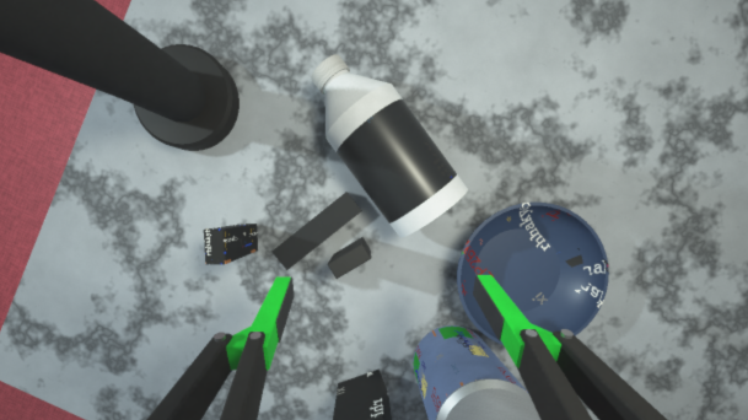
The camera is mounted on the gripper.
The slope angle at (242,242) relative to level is 90 deg.
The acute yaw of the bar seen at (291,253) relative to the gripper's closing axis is 38 deg.
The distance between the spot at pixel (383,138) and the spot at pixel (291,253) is 13.8 centimetres.
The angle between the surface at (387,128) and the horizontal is 9 deg.
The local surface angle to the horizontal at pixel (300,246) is 0 deg.
